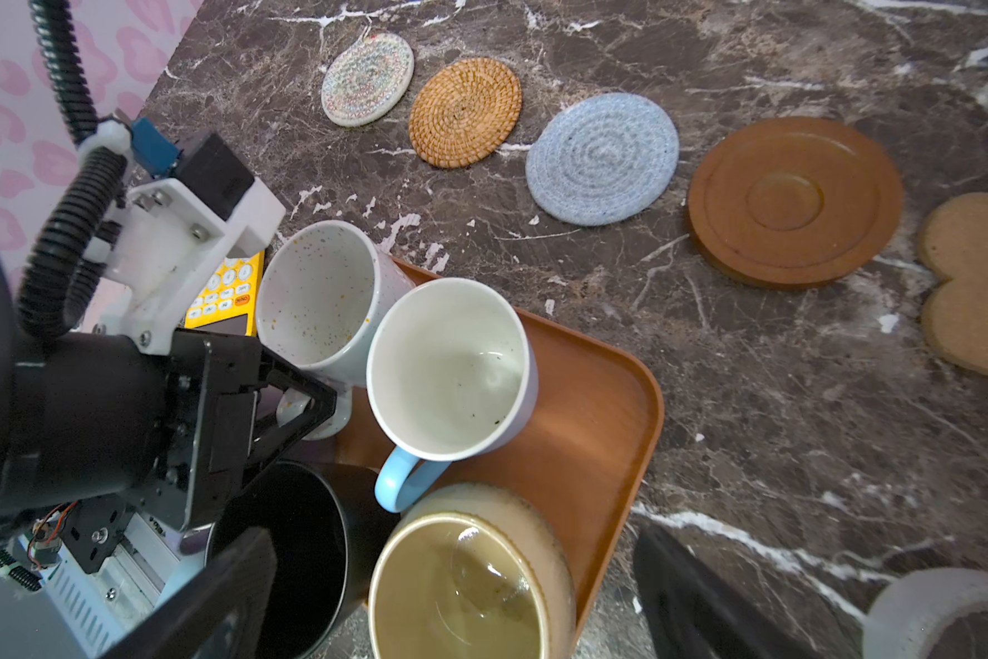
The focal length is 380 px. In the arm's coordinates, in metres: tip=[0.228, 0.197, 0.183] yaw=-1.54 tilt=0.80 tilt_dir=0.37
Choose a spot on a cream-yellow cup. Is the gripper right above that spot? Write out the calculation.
Cream-yellow cup: at (470, 594)
Spot straight below the gripper: (517, 496)
Offset right in the image ≈ -0.040 m
Offset up in the image ≈ -0.060 m
Image right, in the arm's axes = (cos(yaw), sin(yaw)) = (cos(-1.54), sin(-1.54)) = (0.031, -1.000)
Image up, in the arm's axes = (-sin(yaw), cos(yaw)) = (1.000, 0.031)
Move = offset right × image right + offset up × image up = -0.040 × (0.031, -1.000) + (-0.060) × (1.000, 0.031) = (-0.061, 0.038) m
Target = tip + move = (0.228, 0.197) + (-0.061, 0.038) = (0.167, 0.235) m
Distance to move = √((-0.061)² + 0.038²) = 0.072 m
Lined up (within 0.02 m)? 0.072 ≥ 0.02, so no
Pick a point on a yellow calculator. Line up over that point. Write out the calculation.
Yellow calculator: at (222, 309)
Spot straight below the gripper: (517, 496)
Offset right in the image ≈ -0.283 m
Offset up in the image ≈ 0.144 m
Image right, in the arm's axes = (cos(yaw), sin(yaw)) = (cos(-1.54), sin(-1.54)) = (0.031, -1.000)
Image up, in the arm's axes = (-sin(yaw), cos(yaw)) = (1.000, 0.031)
Move = offset right × image right + offset up × image up = -0.283 × (0.031, -1.000) + 0.144 × (1.000, 0.031) = (0.135, 0.287) m
Target = tip + move = (0.228, 0.197) + (0.135, 0.287) = (0.363, 0.484) m
Distance to move = √(0.135² + 0.287²) = 0.317 m
Lined up before the move (within 0.02 m)? 0.317 ≥ 0.02, so no
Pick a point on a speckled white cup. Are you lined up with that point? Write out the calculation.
Speckled white cup: at (333, 284)
Spot straight below the gripper: (517, 496)
Offset right in the image ≈ -0.130 m
Offset up in the image ≈ 0.133 m
Image right, in the arm's axes = (cos(yaw), sin(yaw)) = (cos(-1.54), sin(-1.54)) = (0.031, -1.000)
Image up, in the arm's axes = (-sin(yaw), cos(yaw)) = (1.000, 0.031)
Move = offset right × image right + offset up × image up = -0.130 × (0.031, -1.000) + 0.133 × (1.000, 0.031) = (0.129, 0.134) m
Target = tip + move = (0.228, 0.197) + (0.129, 0.134) = (0.357, 0.331) m
Distance to move = √(0.129² + 0.134²) = 0.186 m
Lined up (within 0.02 m)? 0.186 ≥ 0.02, so no
